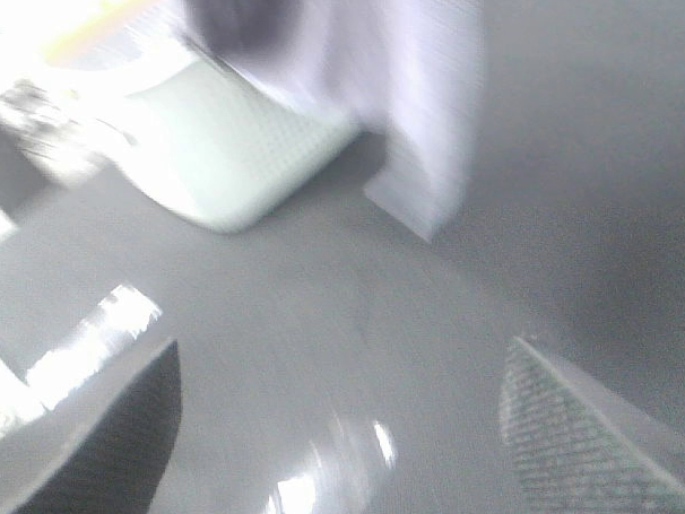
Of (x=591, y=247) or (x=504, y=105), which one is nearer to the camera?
(x=591, y=247)

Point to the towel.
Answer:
(421,106)

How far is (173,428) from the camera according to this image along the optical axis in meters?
0.118

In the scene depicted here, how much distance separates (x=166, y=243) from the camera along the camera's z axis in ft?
2.178

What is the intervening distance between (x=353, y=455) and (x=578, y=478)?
338 mm

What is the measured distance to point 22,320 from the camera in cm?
64.3

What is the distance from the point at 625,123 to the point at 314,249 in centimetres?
33.7

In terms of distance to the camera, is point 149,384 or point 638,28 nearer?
point 149,384

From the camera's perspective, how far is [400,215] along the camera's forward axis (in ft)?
1.885

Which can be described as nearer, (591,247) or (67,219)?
(591,247)

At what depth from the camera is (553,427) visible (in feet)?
0.323

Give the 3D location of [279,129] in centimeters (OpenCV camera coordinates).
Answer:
(-6.7, -13.6, 59.6)

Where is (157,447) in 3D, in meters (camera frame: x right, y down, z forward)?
(-0.035, 0.036, 0.108)

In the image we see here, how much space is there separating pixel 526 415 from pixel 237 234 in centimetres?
55.0

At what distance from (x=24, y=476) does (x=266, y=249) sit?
1.755 feet

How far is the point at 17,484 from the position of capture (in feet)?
0.223

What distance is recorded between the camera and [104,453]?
86 mm

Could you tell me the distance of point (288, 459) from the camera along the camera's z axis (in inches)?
16.73
